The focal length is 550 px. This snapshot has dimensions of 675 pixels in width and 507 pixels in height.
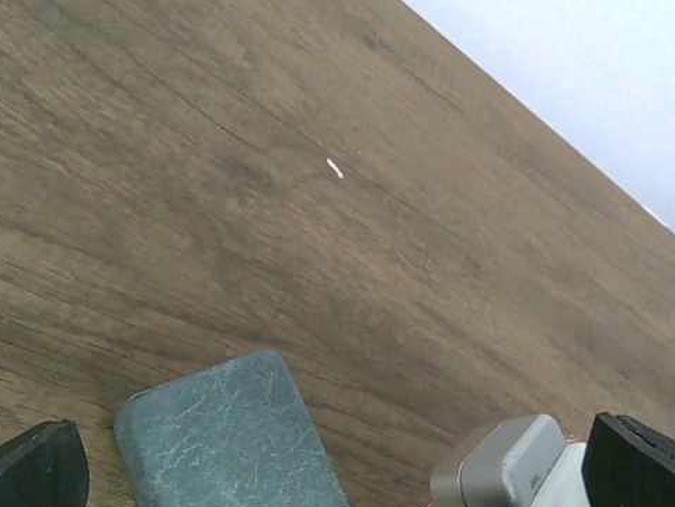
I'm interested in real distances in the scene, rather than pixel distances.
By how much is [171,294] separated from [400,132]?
22.4 cm

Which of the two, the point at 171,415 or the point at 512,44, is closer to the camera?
the point at 171,415

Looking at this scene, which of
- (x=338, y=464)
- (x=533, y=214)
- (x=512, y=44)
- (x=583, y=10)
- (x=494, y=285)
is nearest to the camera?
(x=338, y=464)

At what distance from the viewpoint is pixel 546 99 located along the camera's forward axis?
22.50 inches

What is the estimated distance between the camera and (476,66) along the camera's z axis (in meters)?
0.522

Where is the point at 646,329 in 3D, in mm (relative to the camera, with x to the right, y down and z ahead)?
(277, 68, 493)

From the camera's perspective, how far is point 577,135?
0.597m

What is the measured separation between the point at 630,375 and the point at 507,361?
0.155 meters

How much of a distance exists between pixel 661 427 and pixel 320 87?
14.73 inches

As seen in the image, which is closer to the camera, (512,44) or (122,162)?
(122,162)

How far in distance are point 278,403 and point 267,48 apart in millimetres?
239

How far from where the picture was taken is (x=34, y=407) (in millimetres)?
193

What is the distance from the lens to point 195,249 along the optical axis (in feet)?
0.851

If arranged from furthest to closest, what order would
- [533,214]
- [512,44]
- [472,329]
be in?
1. [512,44]
2. [533,214]
3. [472,329]

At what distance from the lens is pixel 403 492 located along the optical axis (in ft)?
0.885

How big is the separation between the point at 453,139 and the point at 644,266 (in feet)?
0.863

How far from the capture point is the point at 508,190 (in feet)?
1.495

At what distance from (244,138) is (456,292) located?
166mm

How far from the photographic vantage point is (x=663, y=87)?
53.6cm

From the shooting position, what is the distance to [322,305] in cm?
29.0

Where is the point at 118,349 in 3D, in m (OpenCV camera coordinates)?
(-0.088, 0.038, 0.219)

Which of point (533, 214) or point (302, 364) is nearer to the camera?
point (302, 364)

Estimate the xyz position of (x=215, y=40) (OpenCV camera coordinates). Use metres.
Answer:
(-0.074, -0.128, 0.329)
